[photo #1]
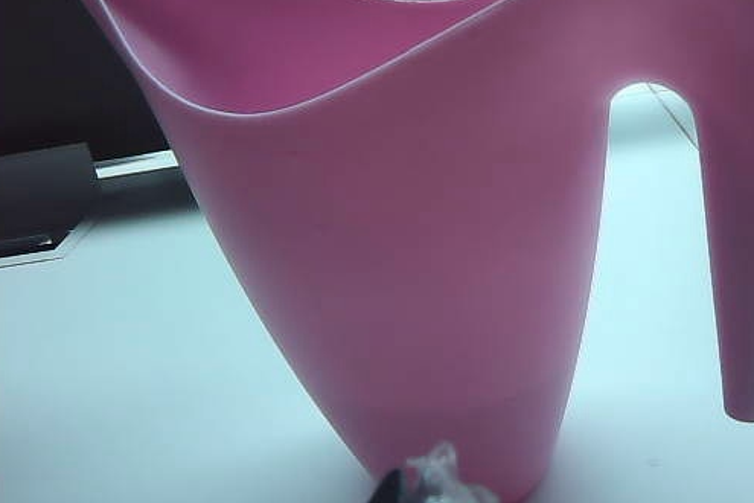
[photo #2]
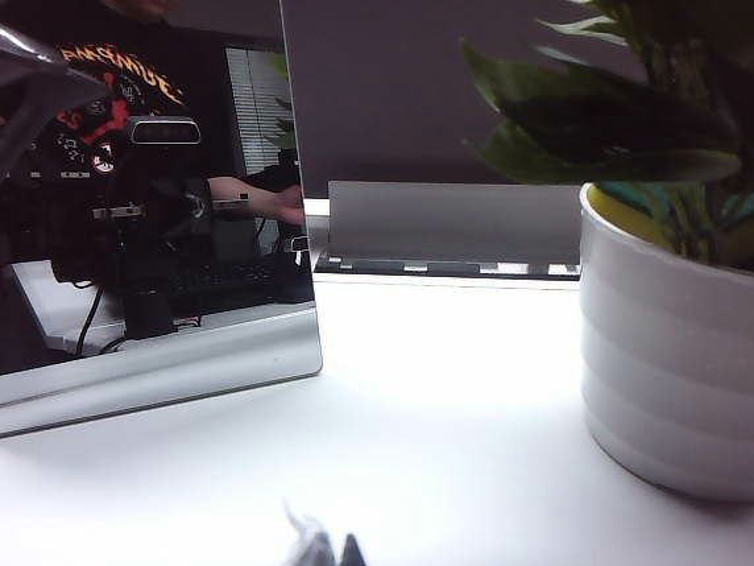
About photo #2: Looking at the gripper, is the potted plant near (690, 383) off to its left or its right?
To line up with the potted plant near (690, 383), the gripper must shift right.
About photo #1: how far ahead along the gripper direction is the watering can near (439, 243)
Moving straight along its axis, the tool tip reaches the level of the watering can near (439, 243) after 9.2 centimeters.
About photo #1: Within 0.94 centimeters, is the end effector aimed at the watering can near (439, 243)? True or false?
False
